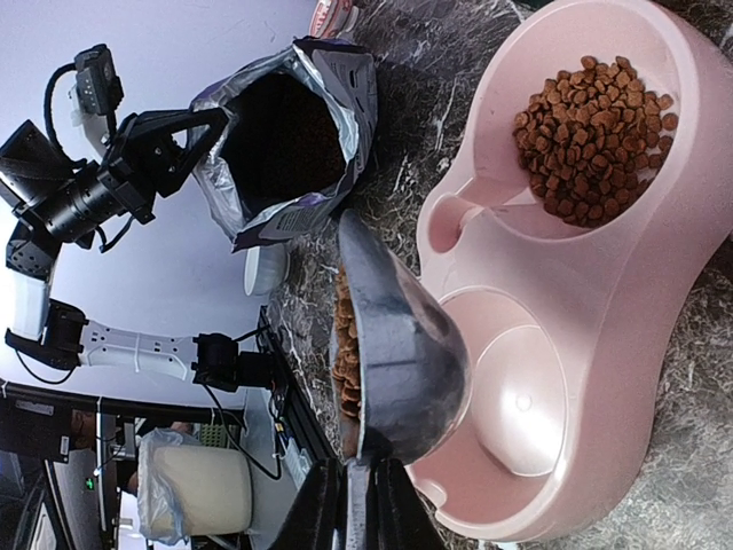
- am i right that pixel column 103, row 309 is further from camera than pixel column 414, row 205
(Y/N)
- Y
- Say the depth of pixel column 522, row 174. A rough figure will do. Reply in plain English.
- Roughly 21 centimetres.
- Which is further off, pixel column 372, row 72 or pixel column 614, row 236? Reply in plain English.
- Pixel column 372, row 72, by depth.
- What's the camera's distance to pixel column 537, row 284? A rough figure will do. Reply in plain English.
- Pixel column 537, row 284 sits about 16 centimetres away.
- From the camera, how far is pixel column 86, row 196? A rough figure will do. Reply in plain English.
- I'd estimate 29 centimetres.
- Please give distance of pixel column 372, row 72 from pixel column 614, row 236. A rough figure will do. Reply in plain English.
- That's roughly 34 centimetres.
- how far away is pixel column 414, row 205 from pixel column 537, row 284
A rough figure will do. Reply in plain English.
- I'd say 21 centimetres.
